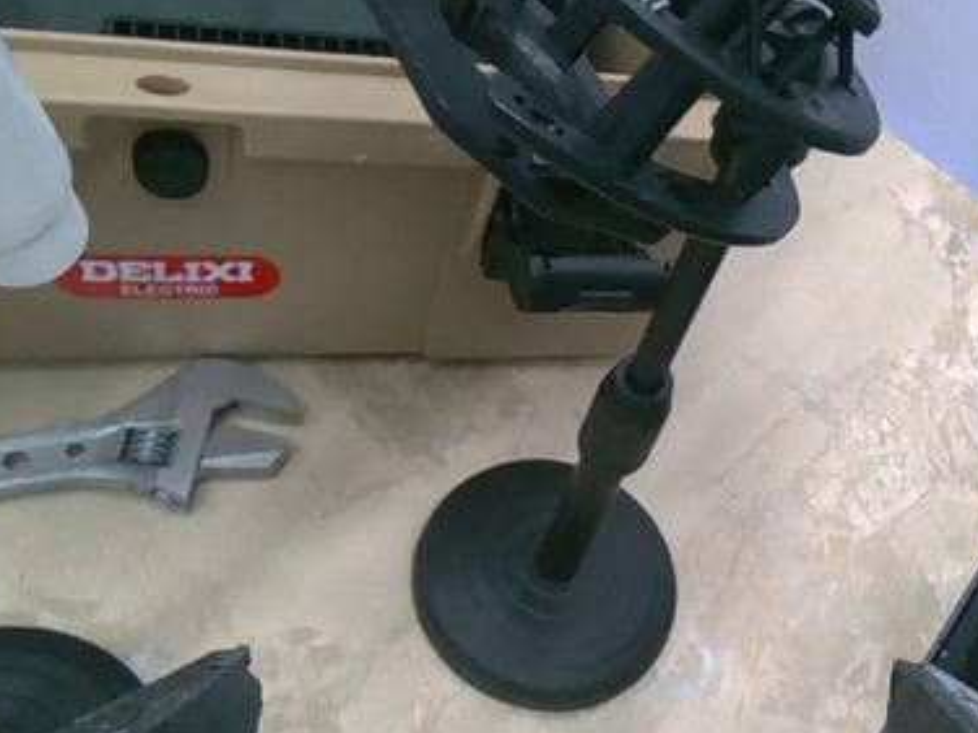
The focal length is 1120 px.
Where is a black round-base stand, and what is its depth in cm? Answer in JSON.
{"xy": [550, 640], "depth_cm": 44.1}
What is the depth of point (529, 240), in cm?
36.3
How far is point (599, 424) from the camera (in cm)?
36.5
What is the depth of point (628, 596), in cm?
46.0
